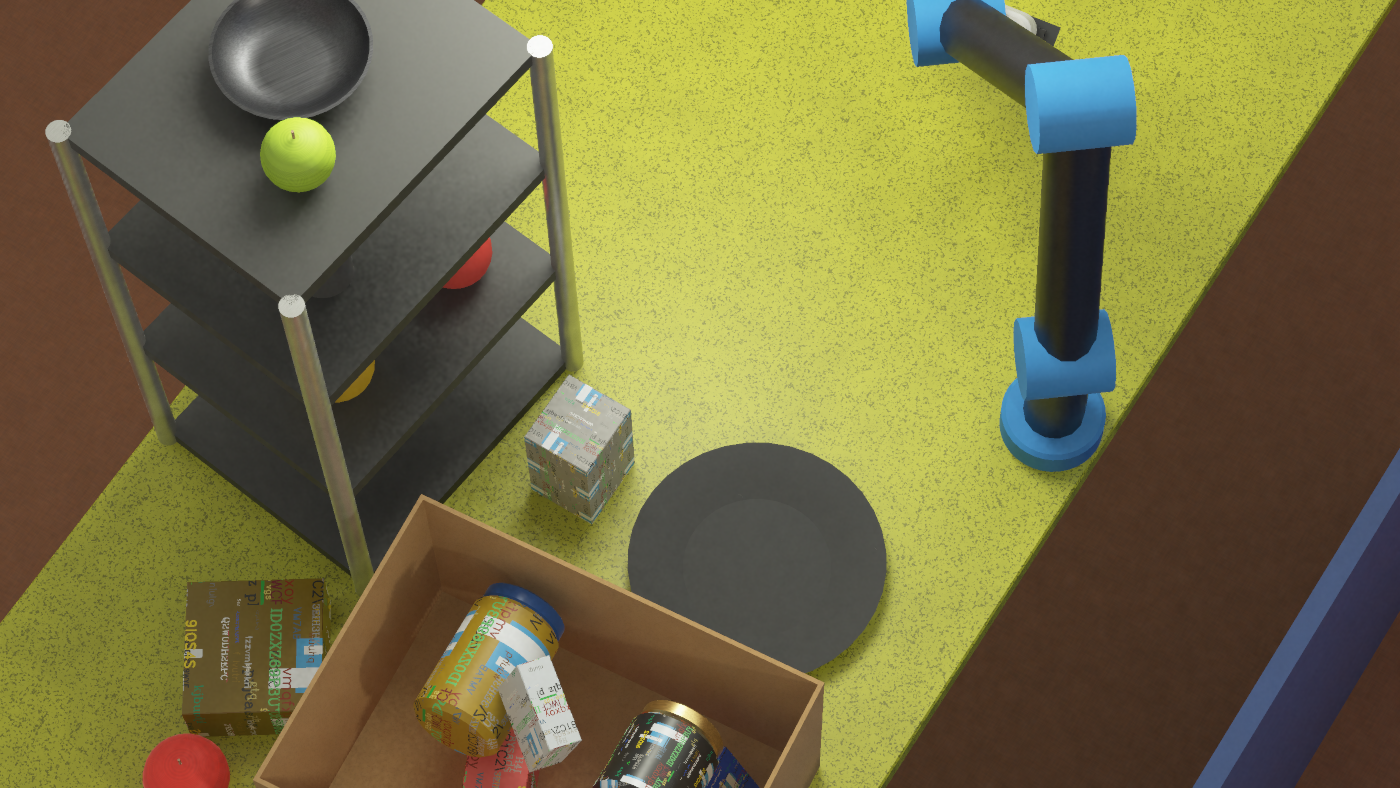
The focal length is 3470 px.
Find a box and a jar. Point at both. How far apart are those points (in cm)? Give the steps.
Box: pixel (539, 713), depth ~ 298.4 cm
Jar: pixel (664, 750), depth ~ 303.3 cm
Gap across the image ~ 11.3 cm
Depth gap = 303.3 - 298.4 = 4.9 cm
Straight-line distance = sqrt(gap across the image**2 + depth gap**2) = sqrt(11.3**2 + 4.9**2) = 12.3 cm
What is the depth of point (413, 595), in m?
3.19
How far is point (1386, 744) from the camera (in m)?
4.20
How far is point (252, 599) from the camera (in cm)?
322.1
